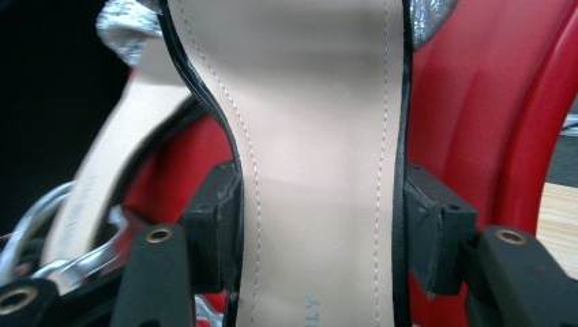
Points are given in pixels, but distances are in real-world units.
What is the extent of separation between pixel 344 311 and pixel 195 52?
0.09 meters

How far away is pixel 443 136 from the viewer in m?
0.12

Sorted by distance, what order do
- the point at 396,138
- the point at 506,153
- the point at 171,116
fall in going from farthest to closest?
the point at 171,116
the point at 506,153
the point at 396,138

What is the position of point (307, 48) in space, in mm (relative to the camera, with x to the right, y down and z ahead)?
(6, -36, 92)

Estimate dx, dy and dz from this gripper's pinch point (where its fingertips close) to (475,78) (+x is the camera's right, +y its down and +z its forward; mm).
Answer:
(68, -41, 8)

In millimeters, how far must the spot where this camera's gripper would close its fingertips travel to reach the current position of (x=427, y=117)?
59

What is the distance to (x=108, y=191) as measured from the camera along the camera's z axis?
174 millimetres

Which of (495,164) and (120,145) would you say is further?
(120,145)

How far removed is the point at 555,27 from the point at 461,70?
3.1 cm

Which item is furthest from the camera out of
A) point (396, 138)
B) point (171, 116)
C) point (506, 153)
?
point (171, 116)

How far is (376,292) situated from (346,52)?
0.238 feet

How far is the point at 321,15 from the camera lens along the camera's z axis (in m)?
0.09

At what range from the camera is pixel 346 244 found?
9.1 centimetres

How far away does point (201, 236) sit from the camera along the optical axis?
7.0 cm

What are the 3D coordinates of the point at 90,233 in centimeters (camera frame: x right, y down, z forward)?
(-10.8, 3.9, 16.0)

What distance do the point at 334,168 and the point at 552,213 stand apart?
18.48 inches

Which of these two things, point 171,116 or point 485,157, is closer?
point 485,157

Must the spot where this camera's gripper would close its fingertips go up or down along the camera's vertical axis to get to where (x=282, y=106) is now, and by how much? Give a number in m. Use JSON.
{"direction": "up", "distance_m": 0.024}

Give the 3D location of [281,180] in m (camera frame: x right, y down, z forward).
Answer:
(-0.002, 0.006, 0.094)

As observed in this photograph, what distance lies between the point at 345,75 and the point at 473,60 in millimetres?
67

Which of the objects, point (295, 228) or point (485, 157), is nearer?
point (295, 228)

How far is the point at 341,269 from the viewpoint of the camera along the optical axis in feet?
0.29

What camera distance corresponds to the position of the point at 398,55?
0.09 meters

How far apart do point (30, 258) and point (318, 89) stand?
0.20 metres

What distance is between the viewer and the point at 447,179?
0.12 metres

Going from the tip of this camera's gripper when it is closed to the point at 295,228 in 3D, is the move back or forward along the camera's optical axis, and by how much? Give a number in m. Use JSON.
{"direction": "back", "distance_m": 0.020}

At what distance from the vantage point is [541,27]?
0.11m
